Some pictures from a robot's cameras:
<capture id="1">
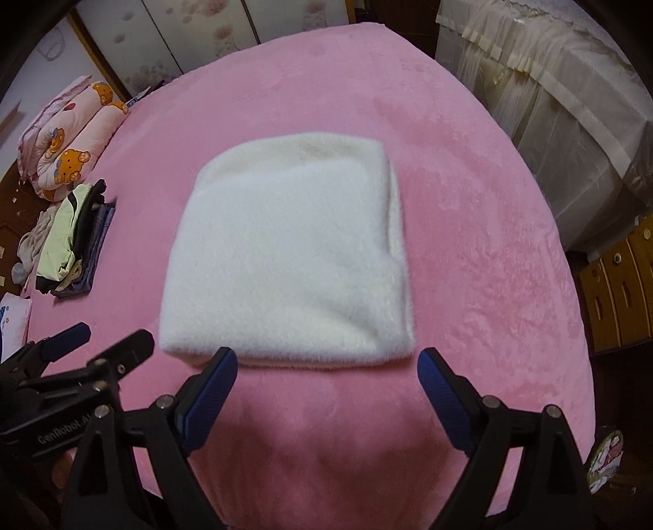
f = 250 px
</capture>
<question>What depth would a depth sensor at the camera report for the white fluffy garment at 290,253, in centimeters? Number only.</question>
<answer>25</answer>
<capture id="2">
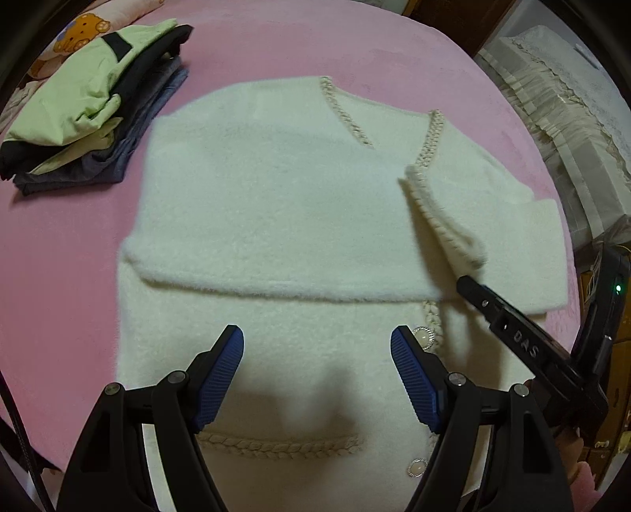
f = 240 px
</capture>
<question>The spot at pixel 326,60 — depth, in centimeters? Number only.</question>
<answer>32</answer>
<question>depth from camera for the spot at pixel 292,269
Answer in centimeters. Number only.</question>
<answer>20</answer>
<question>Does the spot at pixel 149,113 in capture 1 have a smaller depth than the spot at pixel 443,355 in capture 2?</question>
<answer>no</answer>
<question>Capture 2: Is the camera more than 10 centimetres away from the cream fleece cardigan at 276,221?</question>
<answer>yes</answer>
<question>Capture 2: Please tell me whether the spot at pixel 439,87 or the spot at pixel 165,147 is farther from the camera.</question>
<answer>spot at pixel 439,87</answer>
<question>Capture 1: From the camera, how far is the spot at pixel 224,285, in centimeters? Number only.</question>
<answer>24</answer>
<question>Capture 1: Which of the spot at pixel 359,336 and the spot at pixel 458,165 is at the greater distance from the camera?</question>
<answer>spot at pixel 458,165</answer>
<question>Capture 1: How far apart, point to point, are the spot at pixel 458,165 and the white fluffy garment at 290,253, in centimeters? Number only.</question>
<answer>28</answer>
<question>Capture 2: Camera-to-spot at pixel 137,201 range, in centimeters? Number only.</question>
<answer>19</answer>
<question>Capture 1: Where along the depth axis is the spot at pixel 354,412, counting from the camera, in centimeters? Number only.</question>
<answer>22</answer>
